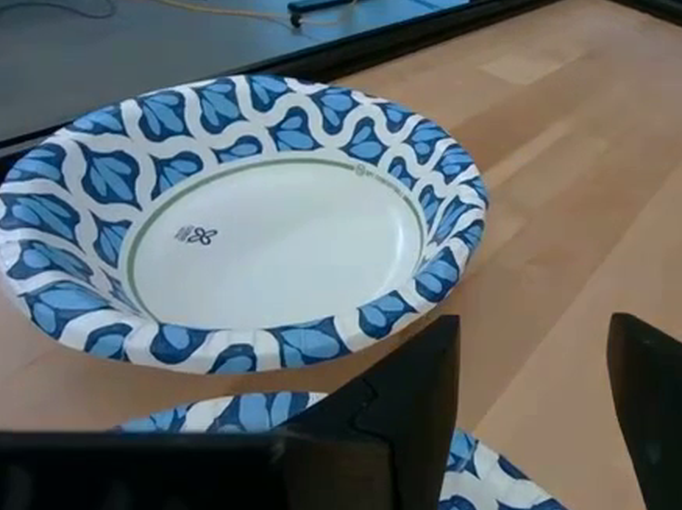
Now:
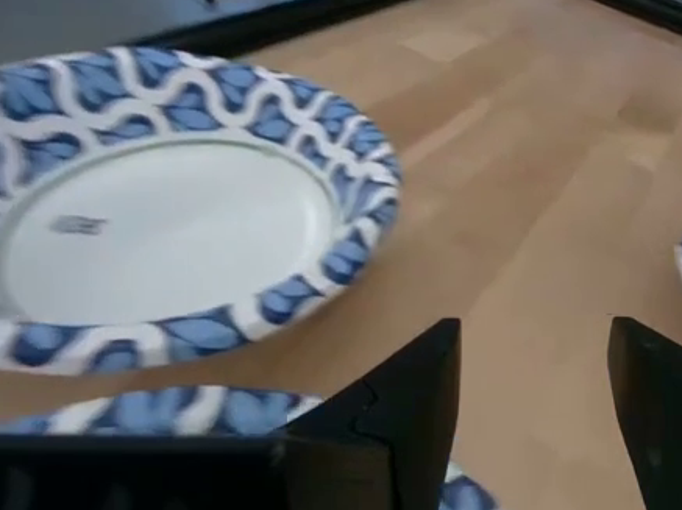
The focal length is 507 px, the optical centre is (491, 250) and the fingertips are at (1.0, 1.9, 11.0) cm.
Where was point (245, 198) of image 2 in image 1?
[340, 216]
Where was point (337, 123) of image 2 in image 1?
[428, 146]
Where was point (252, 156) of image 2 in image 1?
[346, 175]
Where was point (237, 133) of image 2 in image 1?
[334, 153]
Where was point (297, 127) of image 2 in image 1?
[389, 148]
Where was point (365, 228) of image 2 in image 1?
[456, 248]
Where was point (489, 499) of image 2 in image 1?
out of view
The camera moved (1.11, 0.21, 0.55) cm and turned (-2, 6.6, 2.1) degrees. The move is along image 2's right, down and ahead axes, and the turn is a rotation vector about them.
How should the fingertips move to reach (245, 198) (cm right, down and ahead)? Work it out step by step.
Match in image 1: (340, 216)
Lens distortion: small
Without the rotation = (340, 216) rotated by (2, -6.6, -2.1) degrees = (272, 203)
Parallax in x = 272 - 245 = 27 px
Pixels from centre = 272 - 491 = -219 px
Depth = (focal length * move right - pixels from centre * move ahead) / parallax = (507 * 1.11 - (-219) * 0.55) / 27 = (562.77 - (-120.45)) / 27 = 683.22 / 27 = 25.3 cm
Right of the camera = (x - centre x) * depth / focal length = (245 - 491) * 25.3 / 507 = -12.3 cm
Down from the camera = (y - centre y) * depth / focal length = (198 - 250) * 25.3 / 507 = -2.6 cm
From the fingertips = (right, down, depth) - fingertips = (-12.3, -2.6, 25.3) - (1.0, 1.9, 11.0) = (-13.3, -4.5, 14.3) cm
Between the fingers? no
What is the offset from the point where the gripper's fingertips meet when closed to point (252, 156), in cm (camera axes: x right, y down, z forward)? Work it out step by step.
Match in image 1: (346, 175)
Lens distortion: small, but the point shifts too little to triangulate reliably
Depth by eye ≈ 26.1 cm
Right of the camera = (x - centre x) * depth / focal length = (252 - 491) * 26.1 / 507 = -12.3 cm
Down from the camera = (y - centre y) * depth / focal length = (156 - 250) * 26.1 / 507 = -4.8 cm
From the fingertips = (right, down, depth) - fingertips = (-12.3, -4.8, 26.1) - (1.0, 1.9, 11.0) = (-13.3, -6.7, 15.1) cm
Between the fingers? no
